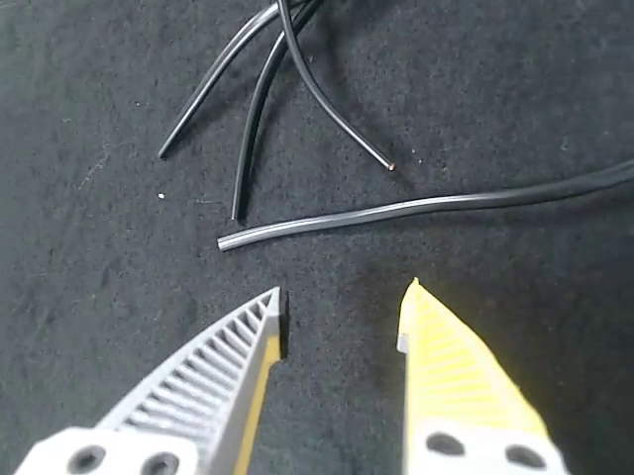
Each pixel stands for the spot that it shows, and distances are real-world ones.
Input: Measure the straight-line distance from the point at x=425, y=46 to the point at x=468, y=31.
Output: 1.3 centimeters.
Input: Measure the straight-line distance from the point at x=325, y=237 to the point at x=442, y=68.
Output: 6.5 centimeters.
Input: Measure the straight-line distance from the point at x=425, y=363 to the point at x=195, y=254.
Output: 10.0 centimeters.
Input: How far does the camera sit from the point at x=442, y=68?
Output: 14.3 centimeters.
